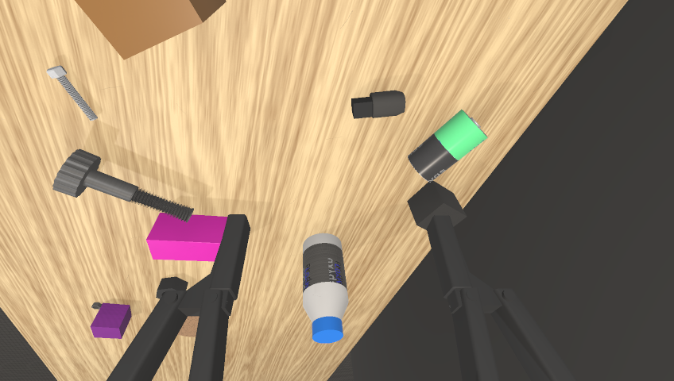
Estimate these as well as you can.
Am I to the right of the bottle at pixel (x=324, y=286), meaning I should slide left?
yes
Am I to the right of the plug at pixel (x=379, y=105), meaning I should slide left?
no
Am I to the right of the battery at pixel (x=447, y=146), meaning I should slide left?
no
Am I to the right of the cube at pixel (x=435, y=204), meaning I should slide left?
no
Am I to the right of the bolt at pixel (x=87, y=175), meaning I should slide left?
yes
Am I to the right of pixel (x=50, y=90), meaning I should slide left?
yes
